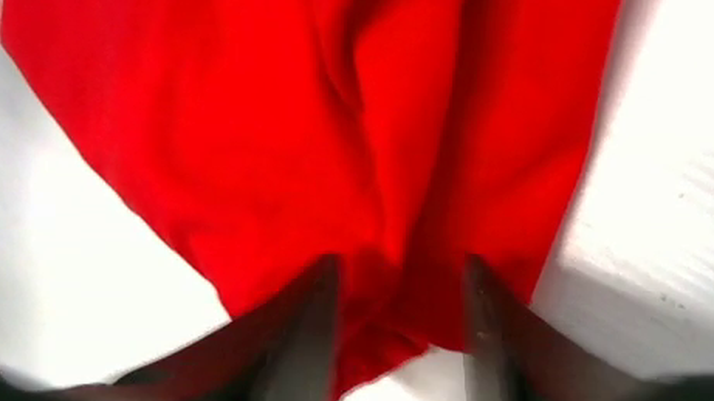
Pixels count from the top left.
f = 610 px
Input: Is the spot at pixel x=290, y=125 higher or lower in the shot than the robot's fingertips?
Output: higher
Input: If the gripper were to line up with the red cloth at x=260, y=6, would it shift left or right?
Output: left
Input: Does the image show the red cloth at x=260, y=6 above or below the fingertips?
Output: above
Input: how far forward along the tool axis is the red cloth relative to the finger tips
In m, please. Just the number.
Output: 0.085
